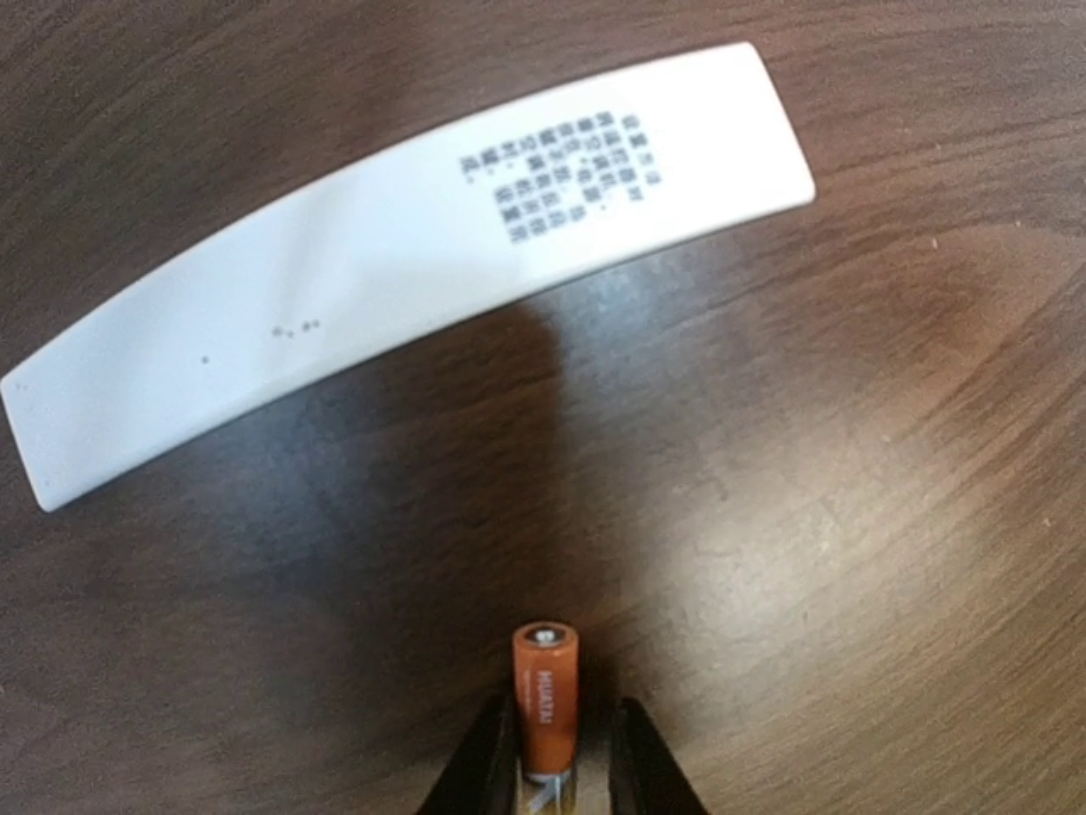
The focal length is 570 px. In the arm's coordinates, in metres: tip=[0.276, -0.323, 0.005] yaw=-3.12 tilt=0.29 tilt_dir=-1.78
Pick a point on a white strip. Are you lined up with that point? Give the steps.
White strip: pixel (394, 247)
Spot straight below the gripper: (564, 721)
Error right in the picture ≈ -0.025 m
Error up in the picture ≈ 0.080 m
Picture right, in the arm's axes = (cos(yaw), sin(yaw)) = (cos(-3.12), sin(-3.12)) = (-1.000, -0.022)
Picture up, in the arm's axes = (-sin(yaw), cos(yaw)) = (0.022, -1.000)
Move = error right * picture right + error up * picture up = -0.025 * (-1.000, -0.022) + 0.080 * (0.022, -1.000) = (0.027, -0.079) m
New position = tip + move = (0.276, -0.323) + (0.027, -0.079) = (0.303, -0.402) m
Distance to move = sqrt(0.027^2 + (-0.079)^2) = 0.083 m
Lined up (within 0.02 m)? 0.083 >= 0.02, so no
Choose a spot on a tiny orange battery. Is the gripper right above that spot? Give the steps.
Tiny orange battery: pixel (545, 646)
Spot straight below the gripper: (564, 721)
Error right in the picture ≈ -0.004 m
Error up in the picture ≈ 0.019 m
Picture right, in the arm's axes = (cos(yaw), sin(yaw)) = (cos(-3.12), sin(-3.12)) = (-1.000, -0.022)
Picture up, in the arm's axes = (-sin(yaw), cos(yaw)) = (0.022, -1.000)
Move = error right * picture right + error up * picture up = -0.004 * (-1.000, -0.022) + 0.019 * (0.022, -1.000) = (0.004, -0.019) m
New position = tip + move = (0.276, -0.323) + (0.004, -0.019) = (0.280, -0.342) m
Distance to move = sqrt(0.004^2 + (-0.019)^2) = 0.019 m
Lined up (within 0.02 m)? 0.019 < 0.02, so yes
